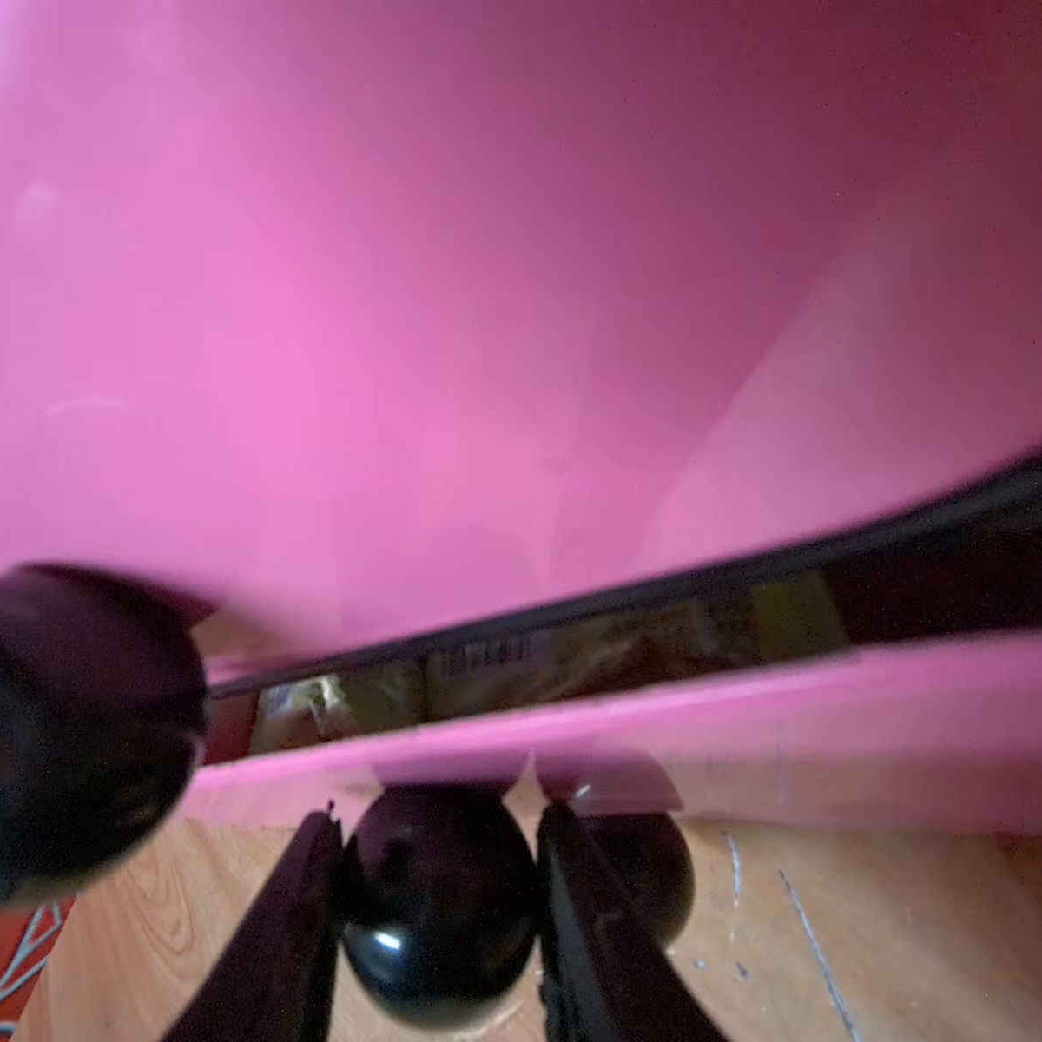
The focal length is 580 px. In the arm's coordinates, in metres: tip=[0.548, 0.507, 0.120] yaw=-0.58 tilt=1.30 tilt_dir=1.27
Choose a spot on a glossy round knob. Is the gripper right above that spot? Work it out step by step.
Glossy round knob: pixel (436, 910)
Going straight down, the gripper lands at: (440, 842)
Gap right in the image ≈ 0.011 m
Gap up in the image ≈ -0.012 m
Image right, in the arm's axes = (cos(yaw), sin(yaw)) = (cos(-0.58), sin(-0.58)) = (0.836, -0.548)
Image up, in the arm's axes = (-sin(yaw), cos(yaw)) = (0.548, 0.836)
Move = gap right × image right + gap up × image up = 0.011 × (0.836, -0.548) + (-0.012) × (0.548, 0.836) = (0.003, -0.016) m
Target = tip + move = (0.548, 0.507) + (0.003, -0.016) = (0.551, 0.491) m
Length of the move = √(0.003² + (-0.016)²) = 0.016 m
Lined up (within 0.02 m)? 0.016 < 0.02, so yes
